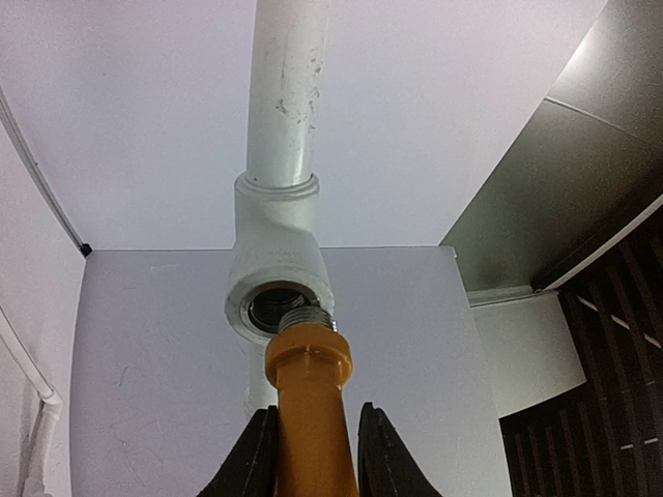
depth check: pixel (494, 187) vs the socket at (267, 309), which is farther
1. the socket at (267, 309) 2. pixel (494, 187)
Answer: 2.
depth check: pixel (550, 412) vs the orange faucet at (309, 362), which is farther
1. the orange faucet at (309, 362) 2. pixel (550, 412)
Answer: 2.
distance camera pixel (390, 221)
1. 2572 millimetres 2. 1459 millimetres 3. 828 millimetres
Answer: 3.
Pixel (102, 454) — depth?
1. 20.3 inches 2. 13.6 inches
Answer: 1.
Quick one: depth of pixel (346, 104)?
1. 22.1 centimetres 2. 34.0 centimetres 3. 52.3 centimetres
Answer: 3.
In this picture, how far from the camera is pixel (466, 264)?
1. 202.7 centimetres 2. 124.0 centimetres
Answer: 2.
